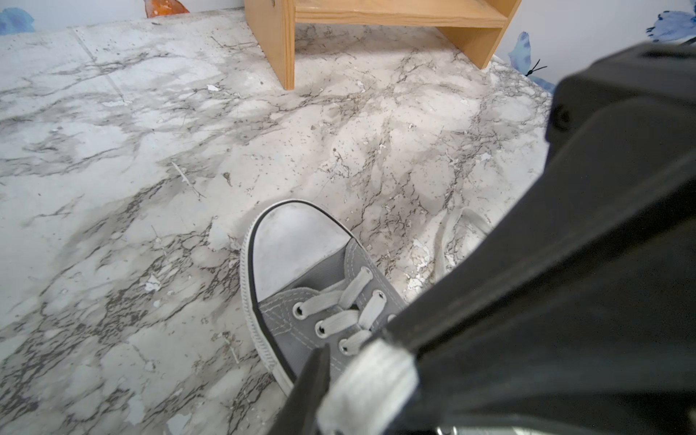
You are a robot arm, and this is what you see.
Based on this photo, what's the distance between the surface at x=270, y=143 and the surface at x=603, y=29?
approx. 60.0 centimeters
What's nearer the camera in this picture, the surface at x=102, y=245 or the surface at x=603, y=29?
the surface at x=102, y=245
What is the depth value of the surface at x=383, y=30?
approx. 42.8 centimeters
